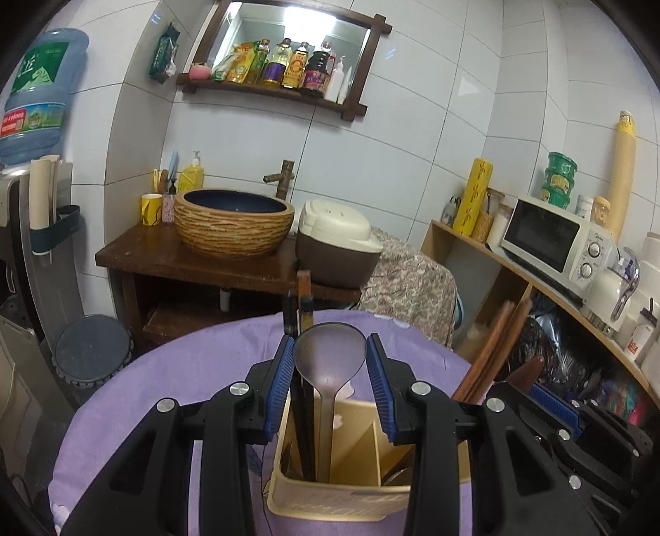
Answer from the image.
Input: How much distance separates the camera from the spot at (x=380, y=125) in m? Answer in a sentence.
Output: By my estimate, the spot at (x=380, y=125) is 0.920 m from the camera.
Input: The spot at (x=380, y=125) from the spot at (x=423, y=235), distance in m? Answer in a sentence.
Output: The vector from the spot at (x=380, y=125) to the spot at (x=423, y=235) has a length of 0.578 m.
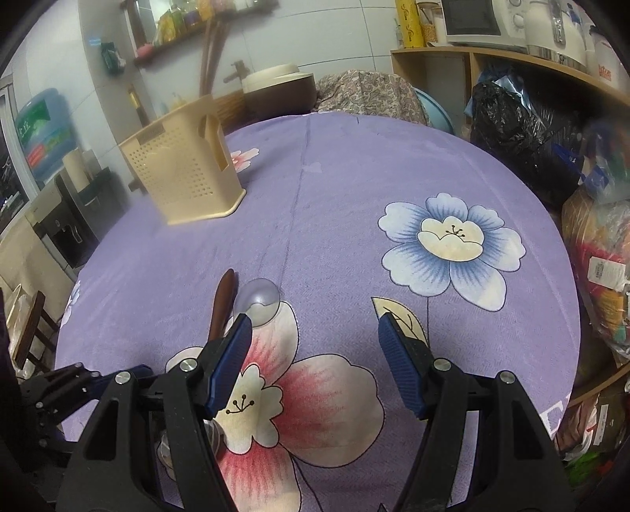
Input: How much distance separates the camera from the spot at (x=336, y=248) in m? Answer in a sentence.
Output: By my estimate, the spot at (x=336, y=248) is 0.213 m from the camera.
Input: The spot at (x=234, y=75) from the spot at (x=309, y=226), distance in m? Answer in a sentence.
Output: The vector from the spot at (x=234, y=75) to the spot at (x=309, y=226) has a length of 1.031 m.
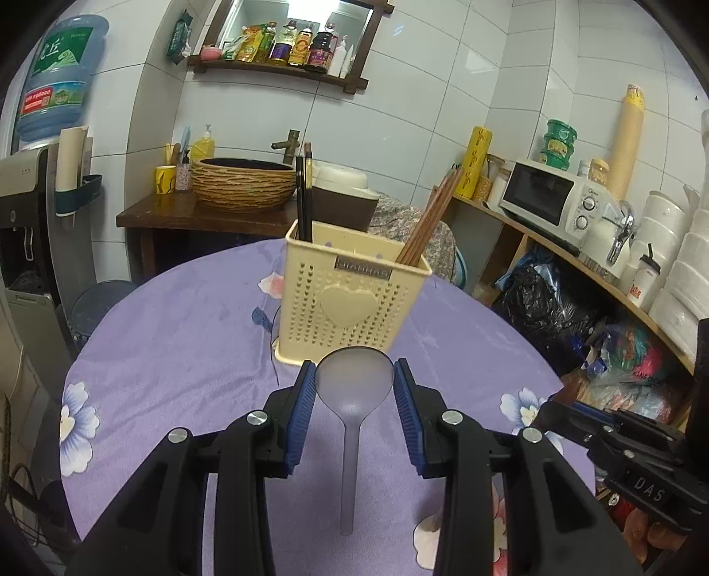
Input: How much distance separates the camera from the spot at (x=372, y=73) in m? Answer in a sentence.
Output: By my estimate, the spot at (x=372, y=73) is 0.892 m from the camera.
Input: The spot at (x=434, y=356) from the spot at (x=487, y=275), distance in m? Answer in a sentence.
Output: The vector from the spot at (x=434, y=356) to the spot at (x=487, y=275) has a length of 0.946 m.
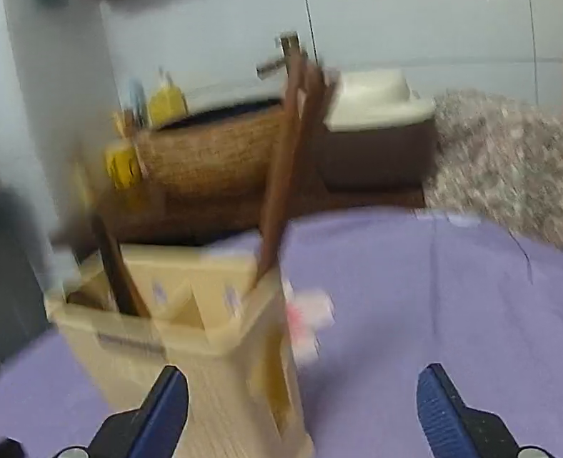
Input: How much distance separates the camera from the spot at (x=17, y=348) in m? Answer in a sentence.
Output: By my estimate, the spot at (x=17, y=348) is 0.923 m from the camera.
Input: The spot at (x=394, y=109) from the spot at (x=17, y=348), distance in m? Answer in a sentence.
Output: The vector from the spot at (x=394, y=109) to the spot at (x=17, y=348) has a length of 0.998 m.
